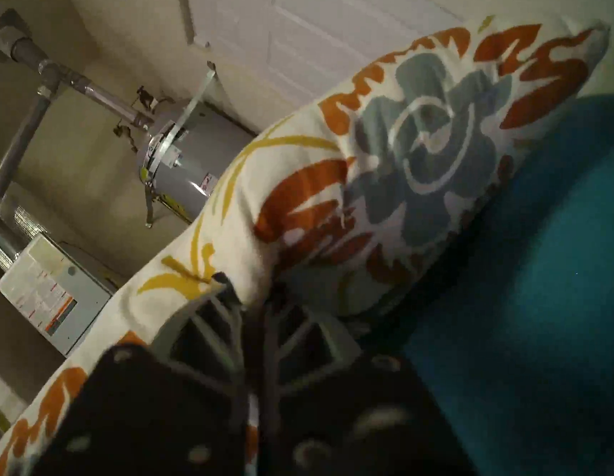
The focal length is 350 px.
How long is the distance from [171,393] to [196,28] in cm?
183.1

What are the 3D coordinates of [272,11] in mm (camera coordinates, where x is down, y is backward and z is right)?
(-823, -1166, -109)

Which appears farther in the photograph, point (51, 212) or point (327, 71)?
point (51, 212)

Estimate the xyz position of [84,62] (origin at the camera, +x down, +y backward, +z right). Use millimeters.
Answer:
(-1369, -2323, -1733)

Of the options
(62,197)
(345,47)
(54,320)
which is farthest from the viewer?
(62,197)

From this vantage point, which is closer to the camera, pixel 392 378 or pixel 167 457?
pixel 167 457

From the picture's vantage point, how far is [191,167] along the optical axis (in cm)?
183.3

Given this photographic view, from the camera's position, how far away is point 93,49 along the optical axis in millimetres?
2322

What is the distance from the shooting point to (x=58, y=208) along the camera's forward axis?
219.8 centimetres

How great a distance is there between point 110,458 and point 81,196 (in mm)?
2707

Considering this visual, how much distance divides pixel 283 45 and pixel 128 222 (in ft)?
5.495

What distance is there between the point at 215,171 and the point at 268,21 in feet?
2.805

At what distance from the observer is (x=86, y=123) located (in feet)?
7.487

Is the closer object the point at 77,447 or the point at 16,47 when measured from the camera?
the point at 77,447

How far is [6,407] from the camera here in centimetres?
127.6

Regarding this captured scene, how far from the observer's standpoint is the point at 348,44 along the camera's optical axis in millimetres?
1124

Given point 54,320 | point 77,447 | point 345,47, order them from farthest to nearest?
point 54,320 → point 345,47 → point 77,447

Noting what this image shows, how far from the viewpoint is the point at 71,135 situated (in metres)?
2.249

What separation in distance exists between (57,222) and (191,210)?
0.973m

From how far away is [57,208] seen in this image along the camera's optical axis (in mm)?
2196

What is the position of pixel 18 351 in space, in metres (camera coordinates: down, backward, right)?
(0.651, -1.598, -1.516)

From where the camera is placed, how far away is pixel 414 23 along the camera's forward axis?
0.913 m

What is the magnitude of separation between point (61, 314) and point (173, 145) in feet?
3.350
